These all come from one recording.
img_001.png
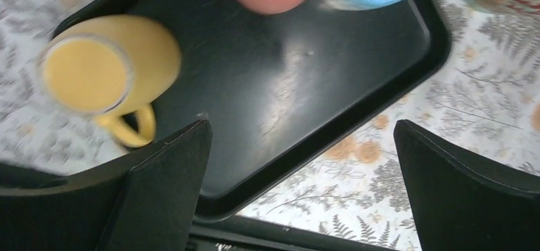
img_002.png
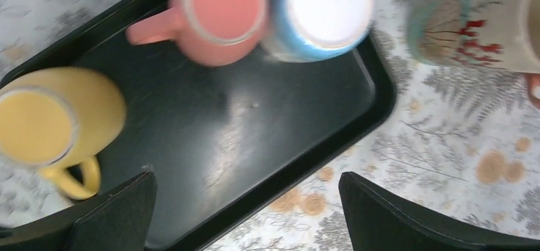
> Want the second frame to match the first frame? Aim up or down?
down
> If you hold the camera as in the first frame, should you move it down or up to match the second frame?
up
